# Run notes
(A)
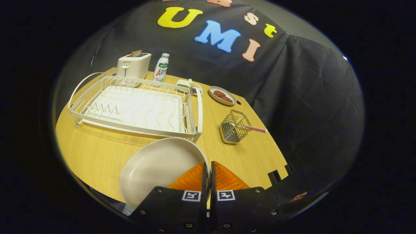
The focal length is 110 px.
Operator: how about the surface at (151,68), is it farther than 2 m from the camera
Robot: No.
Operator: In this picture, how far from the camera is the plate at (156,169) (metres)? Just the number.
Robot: 0.155
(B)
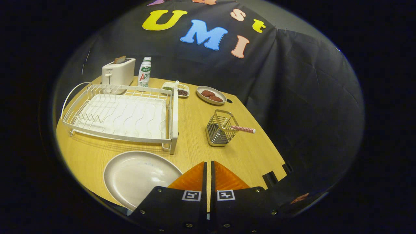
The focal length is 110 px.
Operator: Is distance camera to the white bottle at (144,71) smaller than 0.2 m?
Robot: No.
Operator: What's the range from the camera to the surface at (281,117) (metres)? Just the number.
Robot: 0.826
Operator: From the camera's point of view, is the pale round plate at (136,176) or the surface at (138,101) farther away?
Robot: surface at (138,101)
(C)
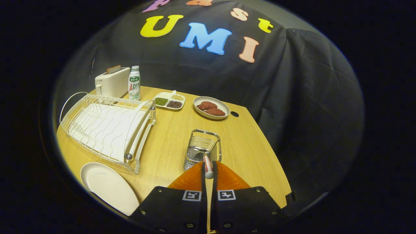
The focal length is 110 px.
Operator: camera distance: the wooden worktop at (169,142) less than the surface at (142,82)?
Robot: Yes.
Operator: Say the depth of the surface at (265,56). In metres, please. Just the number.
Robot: 0.709
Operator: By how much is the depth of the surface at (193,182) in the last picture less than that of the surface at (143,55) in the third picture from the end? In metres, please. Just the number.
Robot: 0.240
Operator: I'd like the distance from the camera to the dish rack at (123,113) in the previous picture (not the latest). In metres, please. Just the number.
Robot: 0.272
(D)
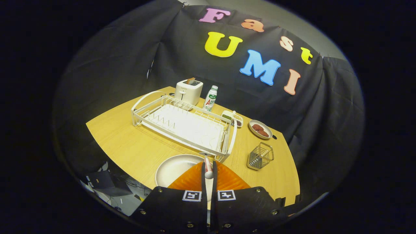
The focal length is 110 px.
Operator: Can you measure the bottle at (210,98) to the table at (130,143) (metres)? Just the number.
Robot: 0.481
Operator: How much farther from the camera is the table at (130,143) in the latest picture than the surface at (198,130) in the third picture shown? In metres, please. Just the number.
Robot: 0.046
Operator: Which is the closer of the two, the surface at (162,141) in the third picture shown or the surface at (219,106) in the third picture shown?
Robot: surface at (162,141) in the third picture shown
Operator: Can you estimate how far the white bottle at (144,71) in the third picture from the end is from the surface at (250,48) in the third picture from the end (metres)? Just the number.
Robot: 1.017
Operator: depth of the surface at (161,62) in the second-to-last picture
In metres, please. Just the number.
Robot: 0.606
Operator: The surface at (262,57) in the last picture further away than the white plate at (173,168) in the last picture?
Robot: Yes.
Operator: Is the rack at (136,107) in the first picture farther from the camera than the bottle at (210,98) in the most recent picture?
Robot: No.
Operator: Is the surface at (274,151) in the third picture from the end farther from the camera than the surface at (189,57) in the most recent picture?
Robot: No.
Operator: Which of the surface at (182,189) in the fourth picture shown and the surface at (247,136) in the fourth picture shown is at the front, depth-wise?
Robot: surface at (182,189) in the fourth picture shown
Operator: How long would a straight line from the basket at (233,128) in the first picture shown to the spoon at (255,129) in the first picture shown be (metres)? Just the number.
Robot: 0.071
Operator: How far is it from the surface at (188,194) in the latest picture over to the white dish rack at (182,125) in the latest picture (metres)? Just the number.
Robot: 0.429
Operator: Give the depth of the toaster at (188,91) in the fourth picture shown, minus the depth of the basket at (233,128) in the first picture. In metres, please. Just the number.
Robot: 0.203
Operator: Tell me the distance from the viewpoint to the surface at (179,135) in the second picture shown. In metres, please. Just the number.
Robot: 0.332
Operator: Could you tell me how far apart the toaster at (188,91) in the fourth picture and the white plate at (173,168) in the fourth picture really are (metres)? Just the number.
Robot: 0.425
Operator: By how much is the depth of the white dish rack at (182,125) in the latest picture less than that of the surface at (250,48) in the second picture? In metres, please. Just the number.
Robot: 0.299
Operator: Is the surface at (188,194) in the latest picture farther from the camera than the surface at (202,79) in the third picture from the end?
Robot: No.
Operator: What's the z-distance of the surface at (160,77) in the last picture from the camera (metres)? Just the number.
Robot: 0.856
